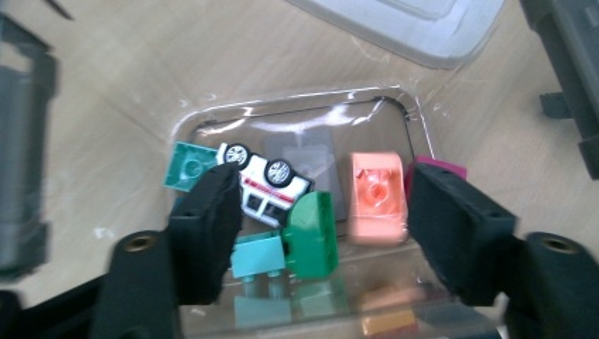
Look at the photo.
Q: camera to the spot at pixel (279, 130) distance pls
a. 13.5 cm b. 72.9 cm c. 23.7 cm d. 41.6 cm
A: c
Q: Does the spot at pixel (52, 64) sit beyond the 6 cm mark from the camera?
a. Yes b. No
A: a
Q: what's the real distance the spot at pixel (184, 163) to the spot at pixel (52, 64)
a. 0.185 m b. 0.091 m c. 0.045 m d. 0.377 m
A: b
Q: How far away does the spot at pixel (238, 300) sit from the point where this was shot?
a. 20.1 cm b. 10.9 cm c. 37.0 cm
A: a
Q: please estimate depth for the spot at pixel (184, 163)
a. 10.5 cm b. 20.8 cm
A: b
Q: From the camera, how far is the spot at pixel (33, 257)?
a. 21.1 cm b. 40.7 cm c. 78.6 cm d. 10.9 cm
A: d
